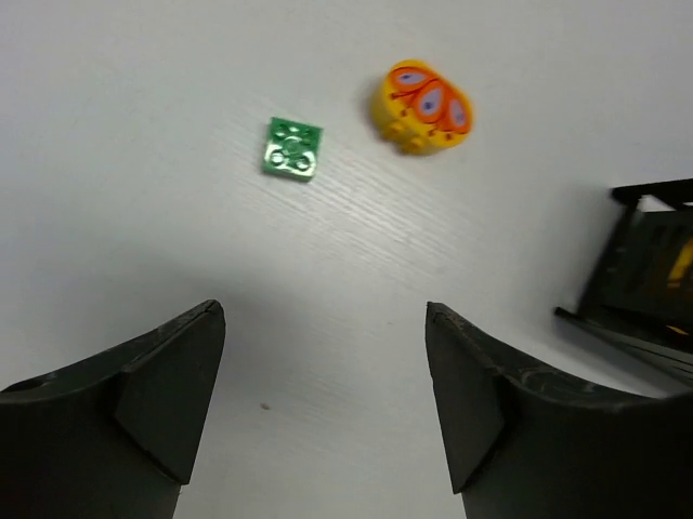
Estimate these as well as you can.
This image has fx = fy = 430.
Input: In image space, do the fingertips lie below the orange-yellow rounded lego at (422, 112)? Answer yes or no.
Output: Yes
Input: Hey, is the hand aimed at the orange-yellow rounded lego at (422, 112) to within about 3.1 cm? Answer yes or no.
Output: No
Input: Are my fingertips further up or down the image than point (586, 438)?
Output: Up
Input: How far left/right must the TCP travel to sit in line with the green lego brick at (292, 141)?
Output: Left by 2.4 cm
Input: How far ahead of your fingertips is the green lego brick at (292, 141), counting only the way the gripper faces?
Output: Roughly 14.1 cm
